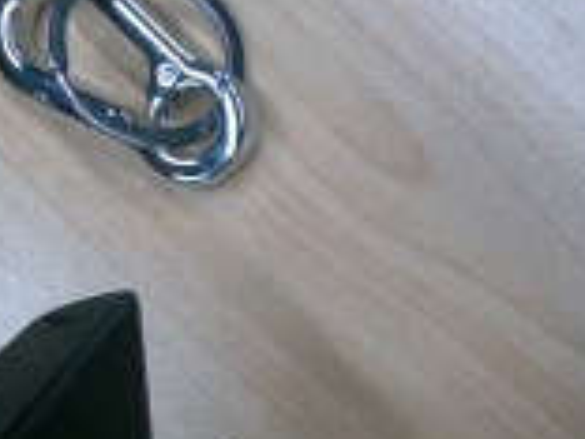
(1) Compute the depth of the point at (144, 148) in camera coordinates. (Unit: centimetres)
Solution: about 12.8 cm
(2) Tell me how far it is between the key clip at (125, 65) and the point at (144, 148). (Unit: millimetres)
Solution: about 19 mm
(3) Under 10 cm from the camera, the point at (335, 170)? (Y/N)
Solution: N
